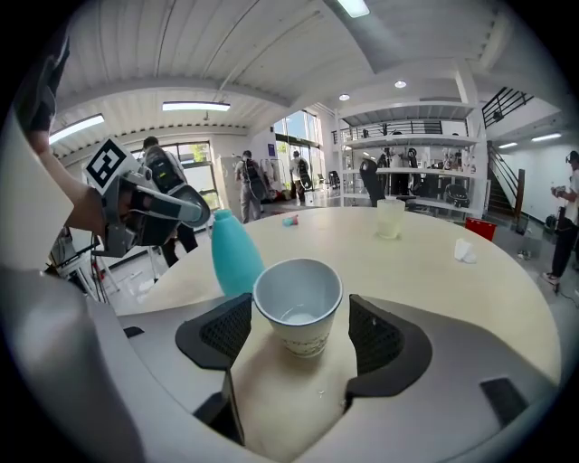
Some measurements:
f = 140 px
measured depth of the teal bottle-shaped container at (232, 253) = 17 centimetres.
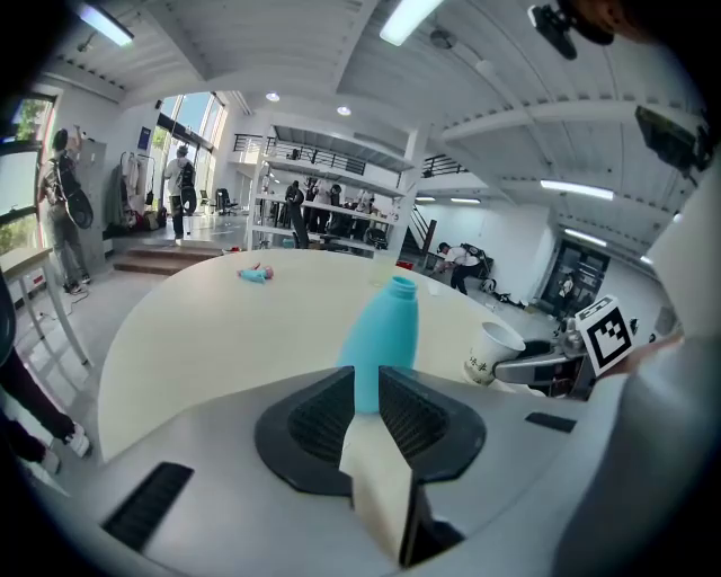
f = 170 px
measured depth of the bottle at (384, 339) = 14 centimetres.
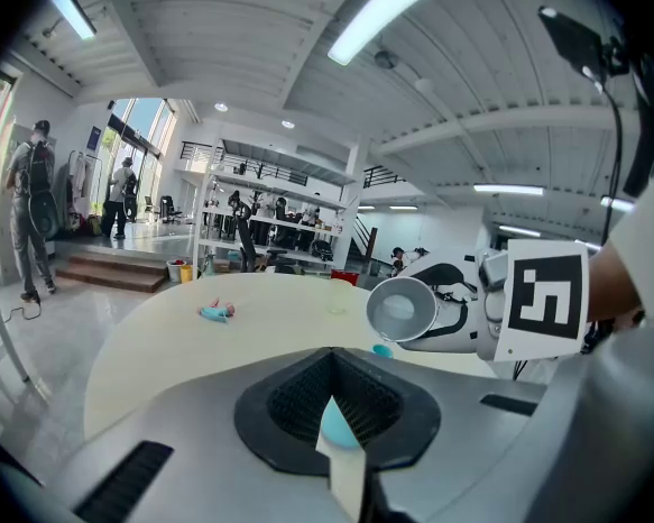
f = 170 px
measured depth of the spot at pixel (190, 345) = 25 centimetres.
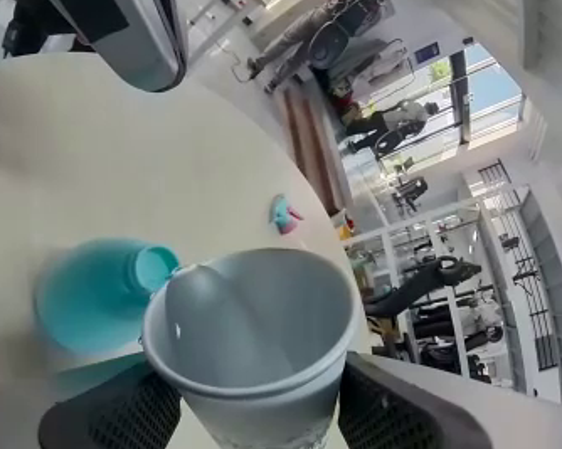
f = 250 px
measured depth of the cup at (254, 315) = 10 centimetres.
